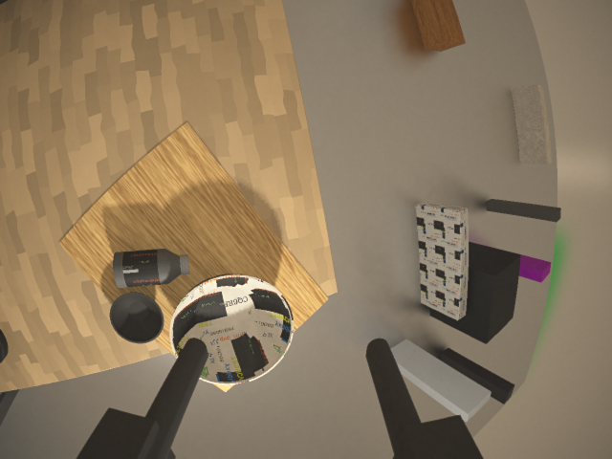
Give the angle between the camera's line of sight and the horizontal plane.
64°

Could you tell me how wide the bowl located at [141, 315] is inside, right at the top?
3.3 in

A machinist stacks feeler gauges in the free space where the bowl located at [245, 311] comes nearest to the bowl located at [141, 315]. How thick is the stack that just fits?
0.9 in

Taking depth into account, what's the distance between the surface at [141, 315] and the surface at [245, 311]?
7.2 in

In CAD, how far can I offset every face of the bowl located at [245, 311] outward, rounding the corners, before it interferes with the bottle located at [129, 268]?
0.8 in

